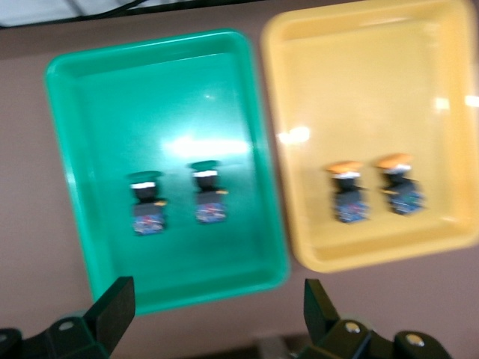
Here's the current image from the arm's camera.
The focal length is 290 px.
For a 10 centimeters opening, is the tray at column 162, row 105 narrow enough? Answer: No
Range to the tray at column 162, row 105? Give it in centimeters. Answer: The image puts the tray at column 162, row 105 at a depth of 37.8 centimeters.
